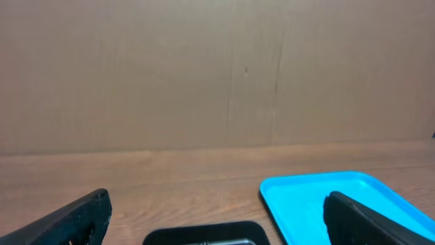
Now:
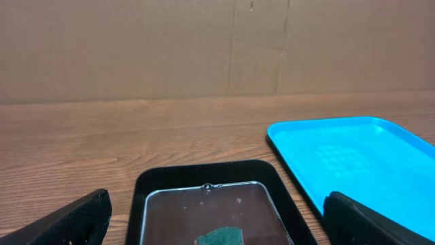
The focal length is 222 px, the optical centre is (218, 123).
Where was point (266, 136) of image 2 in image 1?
[259, 192]
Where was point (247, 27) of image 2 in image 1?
[243, 89]
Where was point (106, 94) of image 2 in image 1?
[114, 145]
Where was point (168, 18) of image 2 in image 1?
[173, 82]
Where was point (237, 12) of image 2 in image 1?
[234, 77]
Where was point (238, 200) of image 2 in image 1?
out of view
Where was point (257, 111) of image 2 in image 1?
[251, 164]
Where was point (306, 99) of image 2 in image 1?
[297, 151]
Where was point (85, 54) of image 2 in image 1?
[99, 112]
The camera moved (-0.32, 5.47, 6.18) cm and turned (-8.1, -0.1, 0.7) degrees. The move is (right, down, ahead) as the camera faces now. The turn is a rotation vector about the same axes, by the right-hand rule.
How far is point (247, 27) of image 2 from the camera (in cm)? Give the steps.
In image 1: (243, 89)
Lens distortion: small
Without the rotation = (243, 89) rotated by (8.1, 0.1, -0.7) degrees = (244, 56)
Shift in y = 56 - 27 = 29 px
Pixels from centre = 56 - 123 = -67 px
Depth = (focal length · move down - pixels from centre · move ahead) / shift = (222 · 5.47 - (-67) · 6.18) / 29 = (1214.34 - (-414.06)) / 29 = 1628.4 / 29 = 56.2 cm
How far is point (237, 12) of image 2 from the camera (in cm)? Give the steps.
In image 1: (234, 77)
Lens distortion: small
Without the rotation = (234, 77) rotated by (8.1, 0.1, -0.7) degrees = (234, 43)
Shift in y = 43 - 12 = 31 px
Pixels from centre = 43 - 123 = -80 px
Depth = (focal length · move down - pixels from centre · move ahead) / shift = (222 · 5.47 - (-80) · 6.18) / 31 = (1214.34 - (-494.4)) / 31 = 1708.74 / 31 = 55.1 cm
